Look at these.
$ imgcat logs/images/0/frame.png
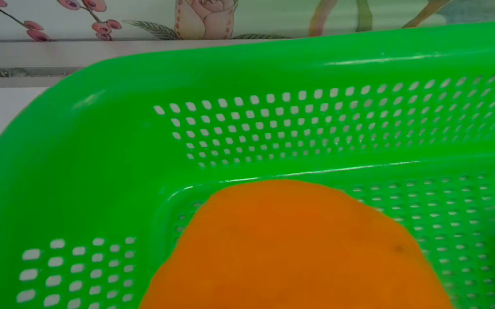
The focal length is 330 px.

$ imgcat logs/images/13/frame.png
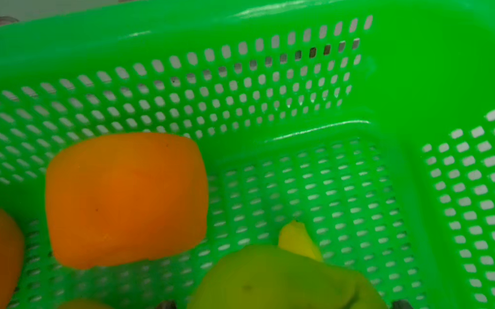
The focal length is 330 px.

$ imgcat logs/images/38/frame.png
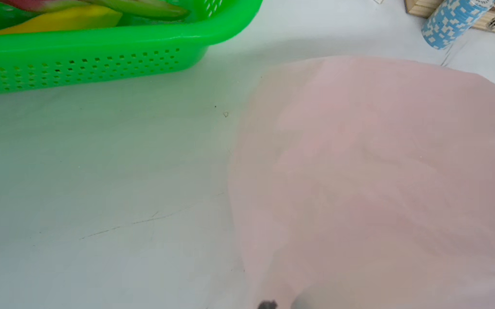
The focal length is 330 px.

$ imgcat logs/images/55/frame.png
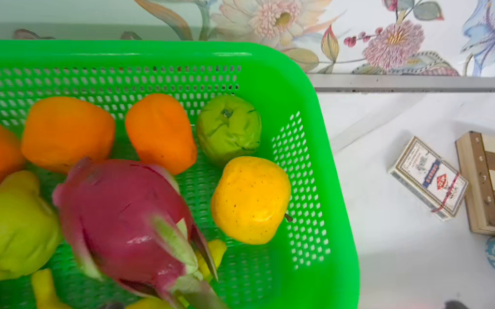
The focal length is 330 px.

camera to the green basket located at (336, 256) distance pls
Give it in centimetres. 25.9
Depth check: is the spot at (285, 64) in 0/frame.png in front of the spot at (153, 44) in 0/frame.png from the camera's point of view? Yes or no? Yes.
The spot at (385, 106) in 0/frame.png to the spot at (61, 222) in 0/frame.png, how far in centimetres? 15.9
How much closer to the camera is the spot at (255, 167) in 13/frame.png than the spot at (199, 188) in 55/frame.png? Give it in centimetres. 15.1
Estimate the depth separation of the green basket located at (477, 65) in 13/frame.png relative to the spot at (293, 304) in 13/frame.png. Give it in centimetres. 5.2
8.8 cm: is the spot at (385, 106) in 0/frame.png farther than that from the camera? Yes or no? Yes.
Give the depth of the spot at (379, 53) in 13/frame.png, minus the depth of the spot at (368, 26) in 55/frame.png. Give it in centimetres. -25.4
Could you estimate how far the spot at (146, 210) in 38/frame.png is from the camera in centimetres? 25.5
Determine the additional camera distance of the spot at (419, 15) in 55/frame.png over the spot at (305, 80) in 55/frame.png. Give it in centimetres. 8.7
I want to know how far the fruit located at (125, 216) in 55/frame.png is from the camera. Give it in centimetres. 25.3
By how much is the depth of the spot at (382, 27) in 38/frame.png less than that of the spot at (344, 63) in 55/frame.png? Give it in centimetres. 11.0
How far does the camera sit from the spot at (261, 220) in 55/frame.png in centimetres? 28.7
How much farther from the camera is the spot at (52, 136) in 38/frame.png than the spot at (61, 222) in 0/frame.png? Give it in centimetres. 10.2
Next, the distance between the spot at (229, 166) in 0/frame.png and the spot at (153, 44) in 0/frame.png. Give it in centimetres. 13.0
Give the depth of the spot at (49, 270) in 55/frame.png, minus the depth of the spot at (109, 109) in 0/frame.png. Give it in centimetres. 15.5
